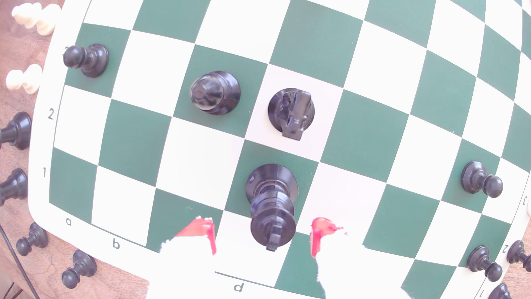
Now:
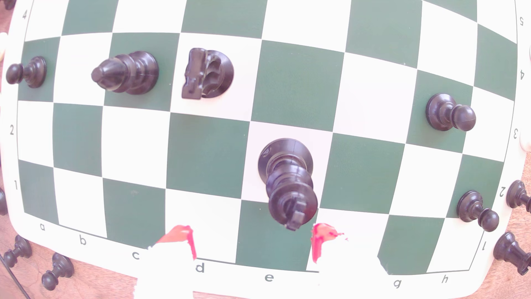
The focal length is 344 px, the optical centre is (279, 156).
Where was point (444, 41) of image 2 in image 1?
[487, 116]
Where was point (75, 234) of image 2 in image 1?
[109, 236]
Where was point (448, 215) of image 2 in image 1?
[460, 264]
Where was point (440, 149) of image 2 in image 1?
[465, 208]
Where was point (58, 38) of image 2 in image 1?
[128, 31]
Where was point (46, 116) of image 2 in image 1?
[98, 111]
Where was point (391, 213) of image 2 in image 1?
[416, 257]
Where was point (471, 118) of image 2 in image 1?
[499, 188]
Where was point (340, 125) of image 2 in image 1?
[393, 178]
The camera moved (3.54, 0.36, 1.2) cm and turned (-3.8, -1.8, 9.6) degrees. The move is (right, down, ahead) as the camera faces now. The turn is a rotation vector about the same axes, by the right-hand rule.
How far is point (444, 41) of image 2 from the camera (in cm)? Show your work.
In image 1: (487, 116)
Lens distortion: too large to triangulate
Depth by eye ≈ 14.0 cm
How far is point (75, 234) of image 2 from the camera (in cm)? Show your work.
In image 1: (109, 236)
Lens distortion: too large to triangulate
Depth by eye ≈ 15.9 cm
